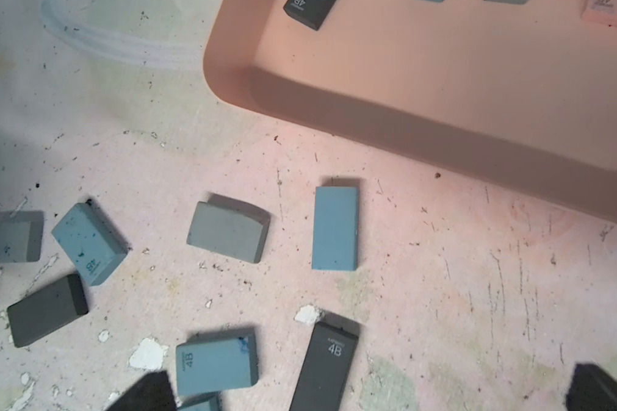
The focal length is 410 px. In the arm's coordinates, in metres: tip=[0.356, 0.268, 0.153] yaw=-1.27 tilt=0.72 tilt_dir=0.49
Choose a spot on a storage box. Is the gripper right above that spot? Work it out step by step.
Storage box: pixel (478, 144)
Spot straight below the gripper: (402, 309)
Gap right in the picture ~ 0.047 m
Gap up in the picture ~ 0.086 m
Picture right, in the arm's axes = (cos(yaw), sin(yaw)) = (cos(-1.27), sin(-1.27)) = (0.296, -0.955)
Picture up, in the arm's axes = (-sin(yaw), cos(yaw)) = (0.955, 0.296)
Move = gap right * picture right + gap up * picture up = 0.047 * (0.296, -0.955) + 0.086 * (0.955, 0.296) = (0.096, -0.019) m
Goal = tip + move = (0.356, 0.268) + (0.096, -0.019) = (0.452, 0.249) m
Distance to move = sqrt(0.096**2 + (-0.019)**2) = 0.098 m
Lined up (within 0.02 m)? 0.098 >= 0.02, so no
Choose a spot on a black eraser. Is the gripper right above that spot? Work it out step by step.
Black eraser: pixel (325, 372)
Spot straight below the gripper: (402, 309)
Gap right in the picture ~ -0.041 m
Gap up in the picture ~ -0.030 m
Picture right, in the arm's axes = (cos(yaw), sin(yaw)) = (cos(-1.27), sin(-1.27)) = (0.296, -0.955)
Picture up, in the arm's axes = (-sin(yaw), cos(yaw)) = (0.955, 0.296)
Move = gap right * picture right + gap up * picture up = -0.041 * (0.296, -0.955) + (-0.030) * (0.955, 0.296) = (-0.041, 0.030) m
Goal = tip + move = (0.356, 0.268) + (-0.041, 0.030) = (0.315, 0.298) m
Distance to move = sqrt((-0.041)**2 + 0.030**2) = 0.051 m
Lined up (within 0.02 m)? 0.051 >= 0.02, so no
